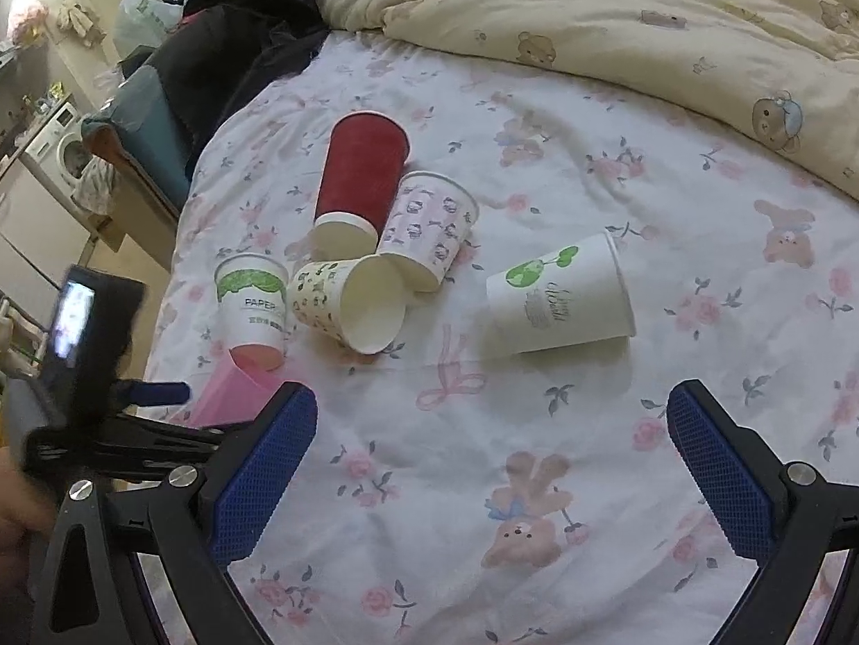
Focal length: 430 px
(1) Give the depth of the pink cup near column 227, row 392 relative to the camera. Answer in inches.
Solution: 9.9 inches
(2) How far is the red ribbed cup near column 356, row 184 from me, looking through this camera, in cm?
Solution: 36.6 centimeters
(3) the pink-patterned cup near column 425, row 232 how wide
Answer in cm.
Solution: 6.0 centimeters
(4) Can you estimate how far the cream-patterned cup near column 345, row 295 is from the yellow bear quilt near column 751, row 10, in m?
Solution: 0.540 meters
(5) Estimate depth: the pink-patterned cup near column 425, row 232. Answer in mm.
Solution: 305 millimeters
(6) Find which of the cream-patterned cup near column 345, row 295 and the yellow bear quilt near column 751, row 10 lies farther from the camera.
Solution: The yellow bear quilt
